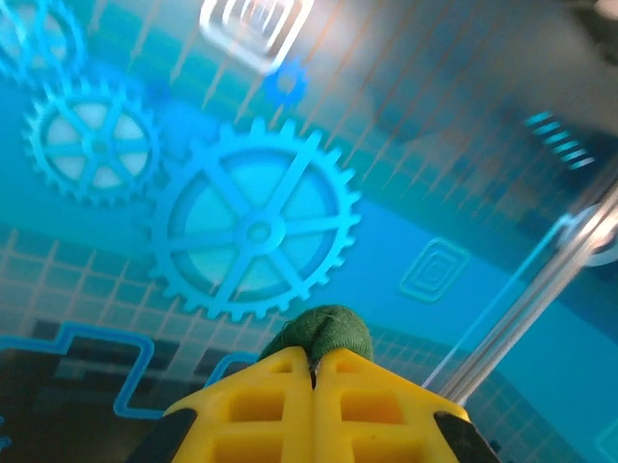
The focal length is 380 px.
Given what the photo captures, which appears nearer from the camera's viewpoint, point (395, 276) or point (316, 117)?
point (316, 117)

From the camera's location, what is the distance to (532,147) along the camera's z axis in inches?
23.23

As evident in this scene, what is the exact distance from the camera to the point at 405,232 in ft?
1.915

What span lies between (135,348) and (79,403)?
0.371ft

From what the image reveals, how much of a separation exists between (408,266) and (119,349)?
0.447 meters

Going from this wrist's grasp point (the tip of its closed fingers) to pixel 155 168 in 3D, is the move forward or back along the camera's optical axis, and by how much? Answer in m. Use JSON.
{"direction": "forward", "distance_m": 0.312}

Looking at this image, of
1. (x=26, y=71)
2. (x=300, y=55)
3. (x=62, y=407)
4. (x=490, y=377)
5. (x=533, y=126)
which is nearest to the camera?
(x=26, y=71)

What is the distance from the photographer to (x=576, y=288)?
714 millimetres

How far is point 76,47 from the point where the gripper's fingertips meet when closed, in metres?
0.373

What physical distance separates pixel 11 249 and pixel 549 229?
2.734ft

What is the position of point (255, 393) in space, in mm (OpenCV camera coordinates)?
(-10, 30, 70)

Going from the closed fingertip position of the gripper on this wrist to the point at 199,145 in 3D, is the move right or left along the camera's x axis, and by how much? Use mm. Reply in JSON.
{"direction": "left", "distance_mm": 121}

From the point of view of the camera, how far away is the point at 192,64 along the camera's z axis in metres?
0.371

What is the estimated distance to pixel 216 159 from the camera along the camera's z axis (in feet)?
1.394

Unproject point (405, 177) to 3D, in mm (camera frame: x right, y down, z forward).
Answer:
(137, -75, 534)

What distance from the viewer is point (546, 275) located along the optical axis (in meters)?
0.754

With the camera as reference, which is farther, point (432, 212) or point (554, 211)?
point (554, 211)

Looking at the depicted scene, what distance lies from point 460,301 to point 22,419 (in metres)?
0.713

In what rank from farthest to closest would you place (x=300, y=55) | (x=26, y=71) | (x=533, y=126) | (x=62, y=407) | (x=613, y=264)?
1. (x=613, y=264)
2. (x=533, y=126)
3. (x=62, y=407)
4. (x=300, y=55)
5. (x=26, y=71)

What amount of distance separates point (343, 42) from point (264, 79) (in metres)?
0.098

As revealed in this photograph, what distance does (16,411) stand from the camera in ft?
1.576

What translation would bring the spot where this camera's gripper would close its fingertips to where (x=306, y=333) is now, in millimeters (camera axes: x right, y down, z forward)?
(-2, -9, 1)

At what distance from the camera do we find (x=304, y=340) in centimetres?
9.3

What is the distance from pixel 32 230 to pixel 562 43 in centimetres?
70.2

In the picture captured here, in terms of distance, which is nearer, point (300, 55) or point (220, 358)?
point (300, 55)

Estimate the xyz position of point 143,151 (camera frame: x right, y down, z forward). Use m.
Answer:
(-0.174, -0.083, 0.392)

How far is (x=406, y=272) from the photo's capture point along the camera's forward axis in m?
0.627
